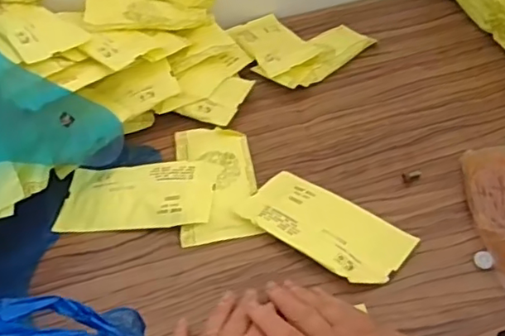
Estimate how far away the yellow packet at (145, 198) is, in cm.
61.9
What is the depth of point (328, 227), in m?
0.557
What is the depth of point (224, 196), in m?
0.619
